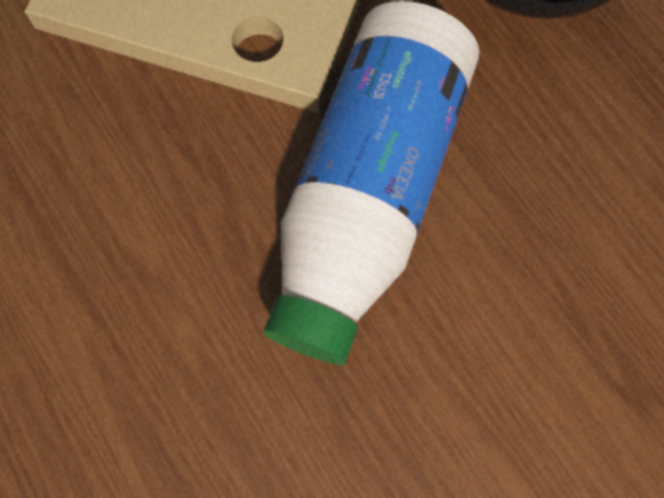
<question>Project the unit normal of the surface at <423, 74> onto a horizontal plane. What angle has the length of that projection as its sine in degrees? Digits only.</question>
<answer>17</answer>
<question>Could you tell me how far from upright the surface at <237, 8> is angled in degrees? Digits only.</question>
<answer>90</answer>
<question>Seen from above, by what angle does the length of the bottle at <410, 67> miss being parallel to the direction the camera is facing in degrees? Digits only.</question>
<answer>15</answer>
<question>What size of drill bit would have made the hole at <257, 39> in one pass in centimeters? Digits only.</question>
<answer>2.1</answer>
